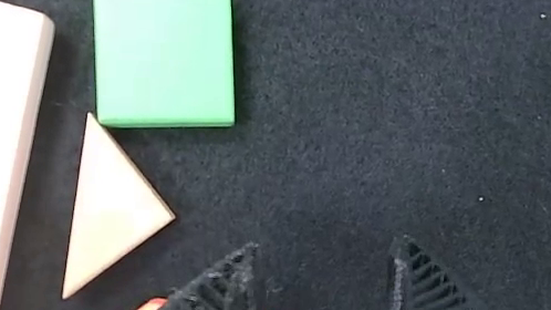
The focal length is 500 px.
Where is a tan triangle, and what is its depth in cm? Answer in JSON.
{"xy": [120, 209], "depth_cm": 13.4}
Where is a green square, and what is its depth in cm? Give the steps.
Location: (162, 40)
Edges: (95, 58), (232, 55)
Size in the image = √((232 − 95)² + (58 − 55)²) = 137 px
True size ≈ 3.6 cm
Depth = focal length × true size / size in the image = 500 × 3.6 / 137 = 13.1 cm
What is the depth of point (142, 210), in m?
0.14
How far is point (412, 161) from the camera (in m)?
0.15
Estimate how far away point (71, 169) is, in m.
0.14
